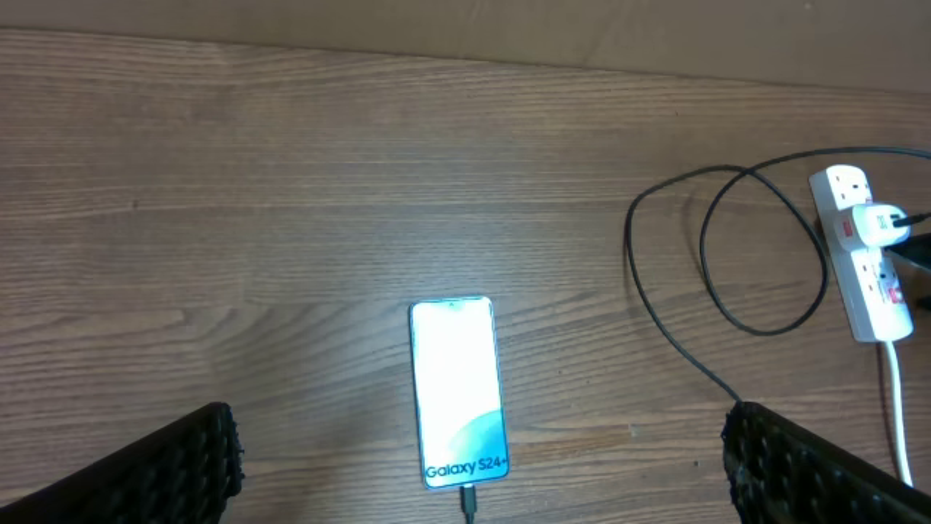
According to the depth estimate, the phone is 421 mm from the camera.
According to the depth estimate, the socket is 529 mm from the camera.
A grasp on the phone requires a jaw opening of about 73 mm.
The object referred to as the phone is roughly 157 mm long.
